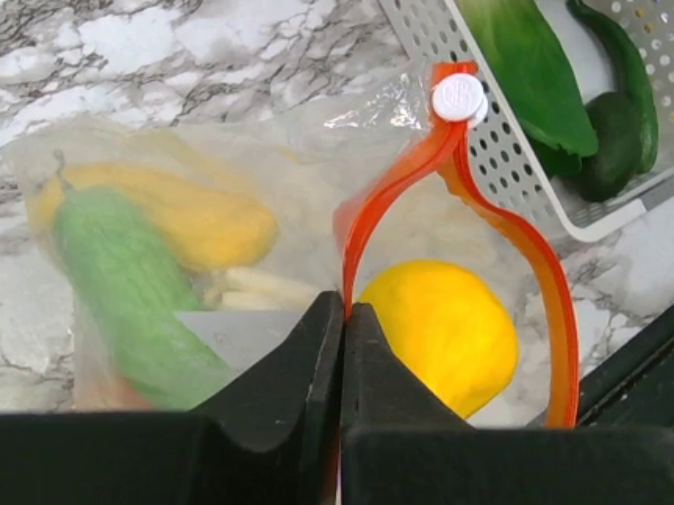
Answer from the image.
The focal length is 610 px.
less depth (pixel column 218, row 405 vs pixel column 620, row 374) = Pixel column 218, row 405.
depth order pixel column 657, row 376 vs pixel column 534, row 182 - farther = Pixel column 657, row 376.
estimated 3D distance, pixel column 480, row 169 to pixel column 620, row 374 = 0.195 meters.
estimated 3D distance, pixel column 652, row 32 to pixel column 534, row 182 = 0.201 meters.
